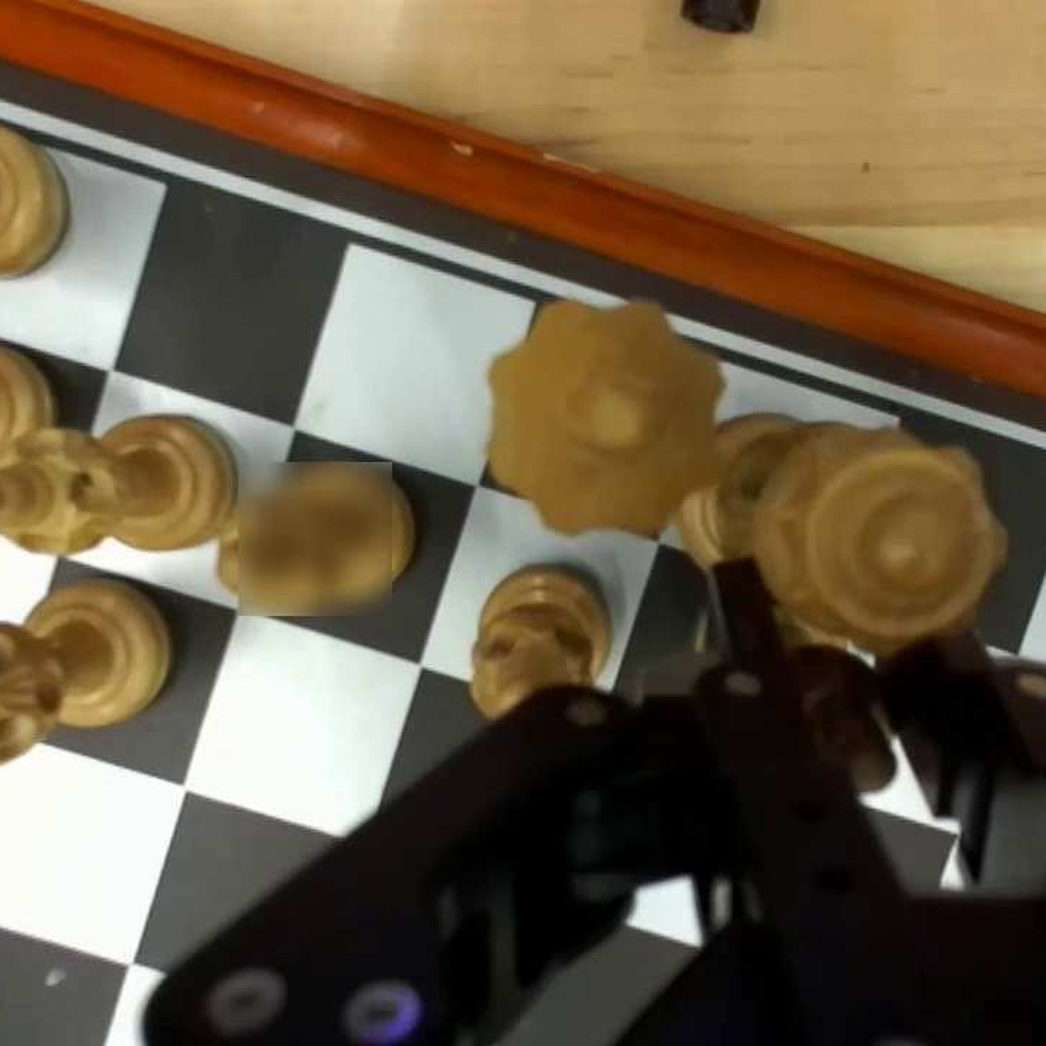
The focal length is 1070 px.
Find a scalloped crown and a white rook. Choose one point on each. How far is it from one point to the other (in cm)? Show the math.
Scalloped crown: pixel (607, 414), depth ≈ 9.6 cm
White rook: pixel (879, 539), depth ≈ 12.6 cm
Gap across the image ≈ 3.3 cm
Depth gap = 12.6 − 9.6 = 3.0 cm
Distance = √(gap across the image² + depth gap²) = √(3.3² + 3.0²) = 4.5 cm
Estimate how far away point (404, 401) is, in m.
0.220
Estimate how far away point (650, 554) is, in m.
0.222
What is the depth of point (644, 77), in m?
0.236
